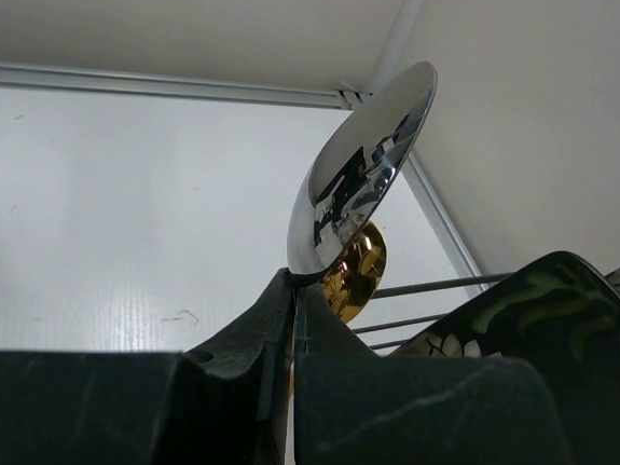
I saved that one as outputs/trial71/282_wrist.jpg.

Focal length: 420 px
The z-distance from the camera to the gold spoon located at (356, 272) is 18.8cm.
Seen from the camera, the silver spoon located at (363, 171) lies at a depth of 11.4cm.
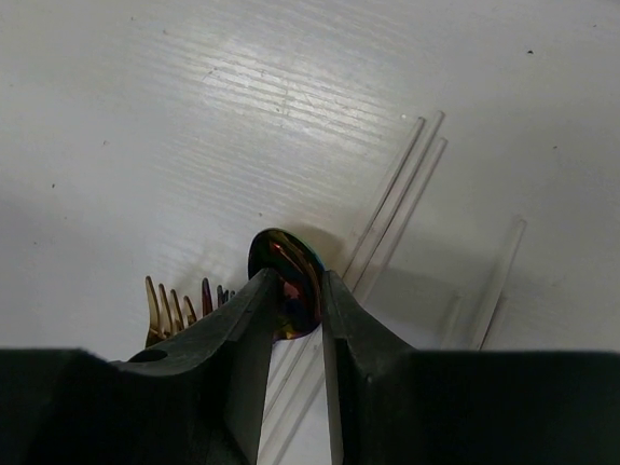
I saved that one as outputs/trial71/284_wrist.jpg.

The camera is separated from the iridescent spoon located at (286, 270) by 16.7cm.
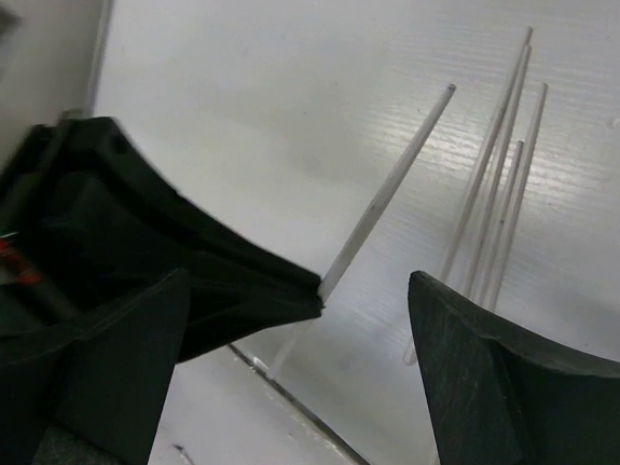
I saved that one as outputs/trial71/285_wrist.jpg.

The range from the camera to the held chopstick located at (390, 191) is 30.7cm.
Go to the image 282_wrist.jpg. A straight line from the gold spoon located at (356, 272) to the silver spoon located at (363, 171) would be 8.2cm long.
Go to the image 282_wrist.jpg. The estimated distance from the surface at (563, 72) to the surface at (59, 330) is 51.7cm.
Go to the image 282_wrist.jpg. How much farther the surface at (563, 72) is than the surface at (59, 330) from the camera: 8.3cm.
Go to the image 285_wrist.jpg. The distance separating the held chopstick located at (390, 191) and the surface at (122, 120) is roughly 41.3cm.
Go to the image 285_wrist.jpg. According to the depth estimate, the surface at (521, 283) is 25.7cm from the camera.
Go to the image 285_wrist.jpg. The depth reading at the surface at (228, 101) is 42.4cm.
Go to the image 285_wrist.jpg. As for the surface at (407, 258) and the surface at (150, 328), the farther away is the surface at (407, 258).
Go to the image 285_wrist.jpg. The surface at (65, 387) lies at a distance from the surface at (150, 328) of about 3.9cm.
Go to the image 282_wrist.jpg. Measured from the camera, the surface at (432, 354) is 26.6cm away.
